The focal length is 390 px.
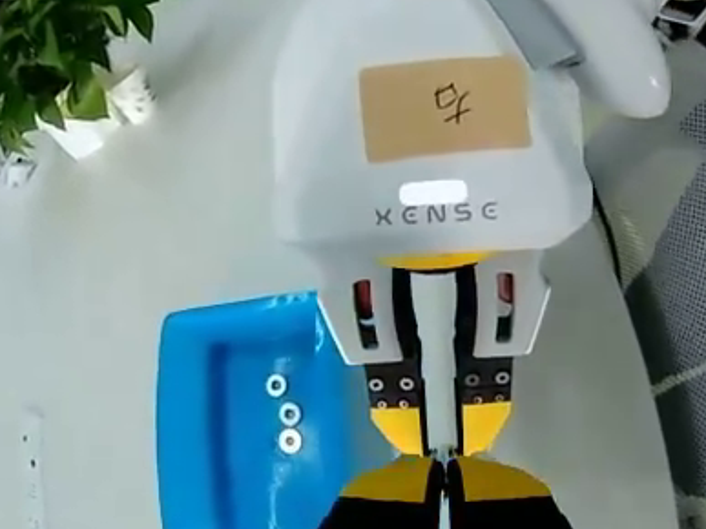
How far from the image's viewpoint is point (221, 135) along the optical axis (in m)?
0.411

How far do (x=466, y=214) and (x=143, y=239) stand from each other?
388 mm

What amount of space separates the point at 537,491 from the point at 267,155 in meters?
0.366

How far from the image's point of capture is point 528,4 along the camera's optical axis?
48 mm

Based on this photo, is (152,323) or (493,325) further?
(152,323)

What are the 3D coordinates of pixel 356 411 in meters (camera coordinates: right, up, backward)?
(0.000, -0.094, -0.238)

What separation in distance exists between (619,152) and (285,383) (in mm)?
321

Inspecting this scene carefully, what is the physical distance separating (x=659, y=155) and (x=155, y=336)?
445 millimetres

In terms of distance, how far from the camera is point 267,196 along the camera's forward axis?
1.132 feet

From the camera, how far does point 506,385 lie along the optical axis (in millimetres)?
139

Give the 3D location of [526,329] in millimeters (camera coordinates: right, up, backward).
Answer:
(64, -24, -132)

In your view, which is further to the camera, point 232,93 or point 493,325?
point 232,93

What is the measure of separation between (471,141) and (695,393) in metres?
0.276

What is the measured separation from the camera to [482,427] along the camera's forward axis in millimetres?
145

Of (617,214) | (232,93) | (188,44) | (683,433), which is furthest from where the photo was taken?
(188,44)

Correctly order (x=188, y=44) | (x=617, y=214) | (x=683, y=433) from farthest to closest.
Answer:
(x=188, y=44), (x=617, y=214), (x=683, y=433)

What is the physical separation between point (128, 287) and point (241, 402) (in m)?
0.180

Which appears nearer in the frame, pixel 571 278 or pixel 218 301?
pixel 571 278

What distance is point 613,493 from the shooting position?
169mm

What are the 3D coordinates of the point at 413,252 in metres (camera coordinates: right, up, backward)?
(0.010, 0.002, -0.061)

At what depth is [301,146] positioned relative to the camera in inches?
2.39

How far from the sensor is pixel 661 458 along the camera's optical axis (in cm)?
16.7

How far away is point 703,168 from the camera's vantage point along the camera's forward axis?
189 millimetres
